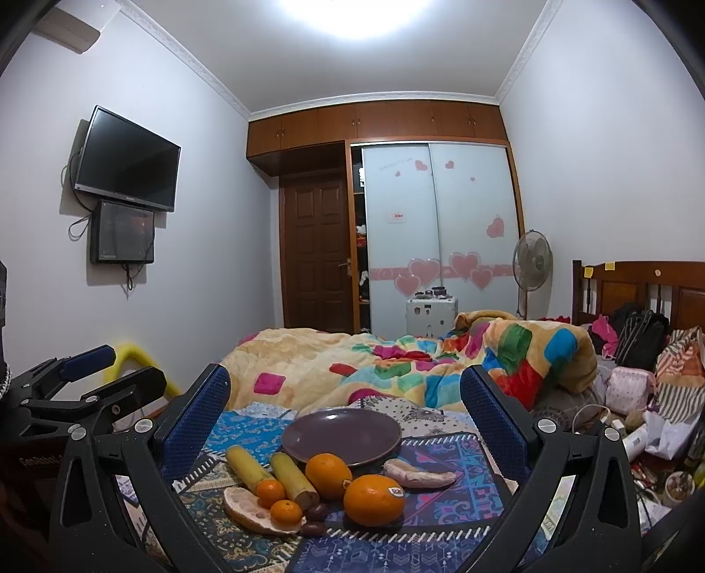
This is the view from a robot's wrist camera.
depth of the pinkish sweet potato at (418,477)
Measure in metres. 0.267 metres
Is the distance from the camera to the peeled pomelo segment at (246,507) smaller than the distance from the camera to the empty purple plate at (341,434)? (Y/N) Y
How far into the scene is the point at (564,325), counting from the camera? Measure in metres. 0.555 metres
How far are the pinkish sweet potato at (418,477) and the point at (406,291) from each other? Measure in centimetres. 200.1 centimetres
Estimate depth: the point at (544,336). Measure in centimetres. 58.1 centimetres
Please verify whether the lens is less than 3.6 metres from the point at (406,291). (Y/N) Y
